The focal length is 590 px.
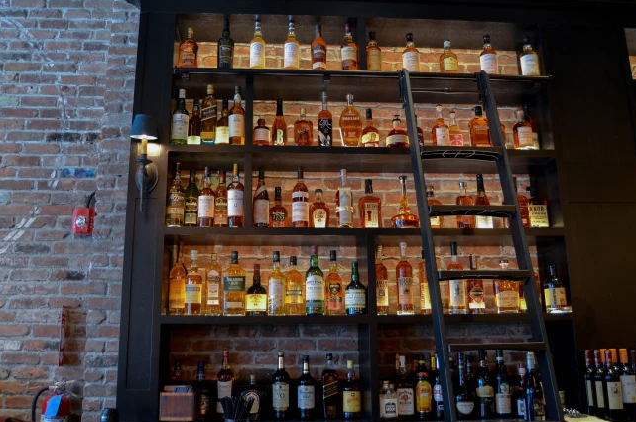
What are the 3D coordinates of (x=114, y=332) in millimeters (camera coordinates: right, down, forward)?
(-999, 594, 2854)

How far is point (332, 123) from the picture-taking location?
3.29 metres

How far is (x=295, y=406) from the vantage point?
2.96 meters

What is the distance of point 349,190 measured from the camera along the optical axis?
3.12 m

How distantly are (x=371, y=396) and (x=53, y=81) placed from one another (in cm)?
245

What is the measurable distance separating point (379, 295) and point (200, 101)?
143 cm

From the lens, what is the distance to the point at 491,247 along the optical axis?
3.29m

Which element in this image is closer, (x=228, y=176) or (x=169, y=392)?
(x=169, y=392)

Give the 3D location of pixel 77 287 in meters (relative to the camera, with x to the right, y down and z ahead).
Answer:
(-1.28, 0.41, 3.08)

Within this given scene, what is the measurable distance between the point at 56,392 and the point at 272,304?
1135mm

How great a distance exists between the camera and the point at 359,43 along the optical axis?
3067mm

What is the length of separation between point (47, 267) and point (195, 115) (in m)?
1.14

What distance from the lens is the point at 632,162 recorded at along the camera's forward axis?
10.4 ft

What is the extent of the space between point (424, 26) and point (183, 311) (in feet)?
6.51

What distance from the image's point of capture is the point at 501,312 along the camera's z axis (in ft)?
9.78

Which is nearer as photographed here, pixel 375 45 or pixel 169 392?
pixel 169 392

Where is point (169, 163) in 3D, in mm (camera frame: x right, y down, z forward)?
(-750, -240, 2914)

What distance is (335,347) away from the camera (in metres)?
3.09

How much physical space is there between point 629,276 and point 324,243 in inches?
60.9

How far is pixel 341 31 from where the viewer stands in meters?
3.23
